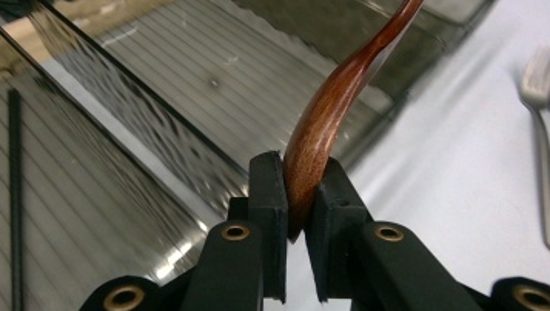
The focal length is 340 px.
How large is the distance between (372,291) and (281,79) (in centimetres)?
23.0

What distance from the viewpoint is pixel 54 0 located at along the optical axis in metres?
0.259

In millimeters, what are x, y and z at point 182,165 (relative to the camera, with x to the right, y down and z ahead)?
(-55, 6, 197)

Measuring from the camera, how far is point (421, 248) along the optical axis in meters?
0.067

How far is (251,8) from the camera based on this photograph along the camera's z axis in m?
0.310

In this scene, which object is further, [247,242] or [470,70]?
[470,70]

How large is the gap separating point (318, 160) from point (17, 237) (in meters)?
0.190

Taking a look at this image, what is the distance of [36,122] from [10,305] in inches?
4.85

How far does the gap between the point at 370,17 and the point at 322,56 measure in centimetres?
6.1

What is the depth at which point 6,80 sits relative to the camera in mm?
246

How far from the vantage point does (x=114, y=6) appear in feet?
0.965

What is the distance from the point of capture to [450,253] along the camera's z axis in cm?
21.4

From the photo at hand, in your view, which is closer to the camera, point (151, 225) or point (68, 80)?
point (151, 225)

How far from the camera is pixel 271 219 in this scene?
0.078 m

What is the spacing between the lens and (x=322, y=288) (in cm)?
8.2

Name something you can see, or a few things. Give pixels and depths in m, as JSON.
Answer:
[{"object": "brown handle", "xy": [325, 125], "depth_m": 0.092}]

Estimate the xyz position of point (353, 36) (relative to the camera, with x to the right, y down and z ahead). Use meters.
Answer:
(0.058, -0.089, 0.251)

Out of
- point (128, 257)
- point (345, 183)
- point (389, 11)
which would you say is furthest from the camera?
point (389, 11)
